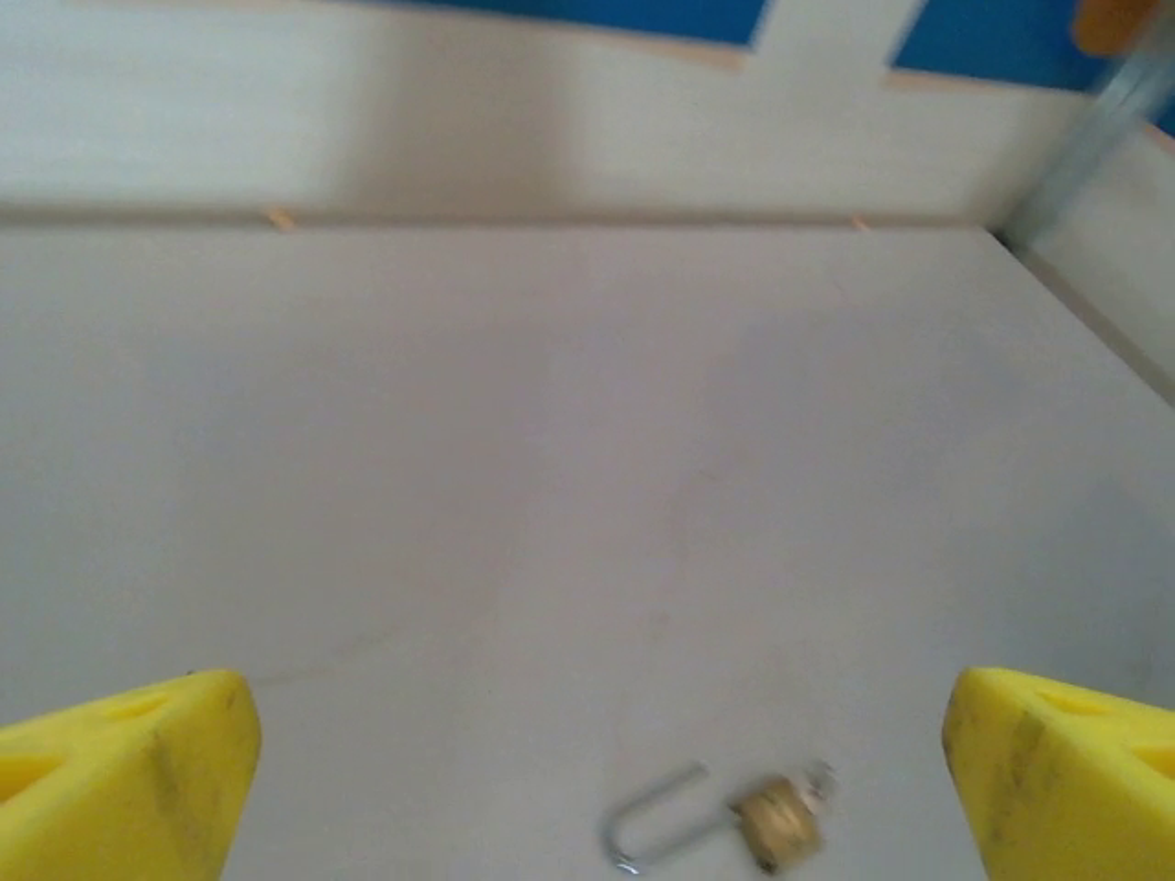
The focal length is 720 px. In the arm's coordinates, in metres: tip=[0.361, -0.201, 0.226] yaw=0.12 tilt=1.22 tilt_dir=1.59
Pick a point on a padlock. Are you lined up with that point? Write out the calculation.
Padlock: pixel (784, 826)
Going straight down, the gripper lands: below the picture
Offset right in the picture ≈ 0.125 m
Offset up in the picture ≈ 0.044 m
Picture right, in the arm's axes = (cos(yaw), sin(yaw)) = (cos(0.12), sin(0.12)) = (0.993, 0.120)
Picture up, in the arm's axes = (-sin(yaw), cos(yaw)) = (-0.120, 0.993)
Move = offset right × picture right + offset up × picture up = 0.125 × (0.993, 0.120) + 0.044 × (-0.120, 0.993) = (0.119, 0.059) m
Goal = tip + move = (0.361, -0.201) + (0.119, 0.059) = (0.480, -0.142) m
Distance to move = √(0.119² + 0.059²) = 0.133 m
Lined up (within 0.02 m)? 0.133 ≥ 0.02, so no
